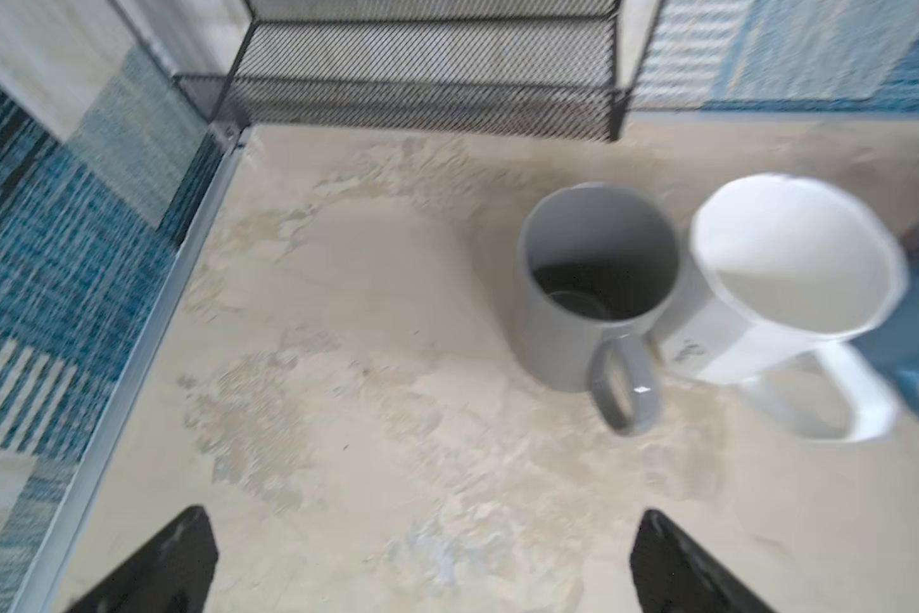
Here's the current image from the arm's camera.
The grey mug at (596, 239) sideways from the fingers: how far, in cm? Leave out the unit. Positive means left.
-10.1
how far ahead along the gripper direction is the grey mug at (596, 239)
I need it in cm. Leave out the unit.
18.3
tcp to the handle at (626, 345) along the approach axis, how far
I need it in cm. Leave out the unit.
10.4
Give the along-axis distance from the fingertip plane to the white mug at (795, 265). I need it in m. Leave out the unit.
0.143
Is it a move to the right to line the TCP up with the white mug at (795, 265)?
yes
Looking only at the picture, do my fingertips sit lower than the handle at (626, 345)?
yes
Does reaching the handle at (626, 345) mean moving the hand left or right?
right
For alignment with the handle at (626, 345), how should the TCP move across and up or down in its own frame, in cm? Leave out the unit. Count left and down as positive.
-9.1, 2.2
